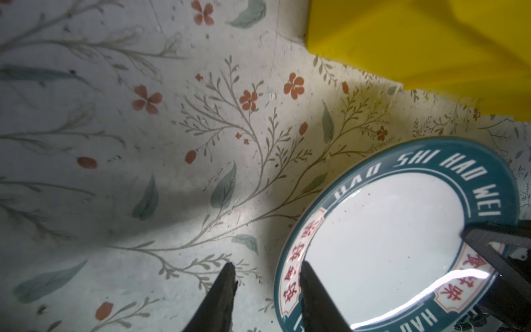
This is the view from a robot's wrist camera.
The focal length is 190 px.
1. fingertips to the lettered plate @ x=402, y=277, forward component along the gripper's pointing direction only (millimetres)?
Around 51 millimetres to go.
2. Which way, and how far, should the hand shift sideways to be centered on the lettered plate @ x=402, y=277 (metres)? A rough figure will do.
Should be 0.13 metres right.
